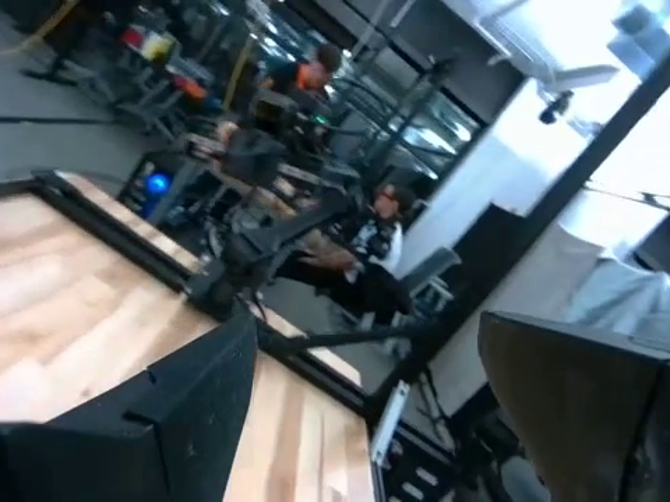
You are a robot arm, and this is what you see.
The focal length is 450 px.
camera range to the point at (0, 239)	68 cm
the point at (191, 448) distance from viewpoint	7 cm
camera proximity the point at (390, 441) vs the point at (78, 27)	the point at (390, 441)
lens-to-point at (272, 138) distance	61 cm
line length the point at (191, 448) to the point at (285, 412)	74 cm
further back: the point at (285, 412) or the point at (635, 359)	the point at (285, 412)
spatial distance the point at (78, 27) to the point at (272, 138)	483 cm
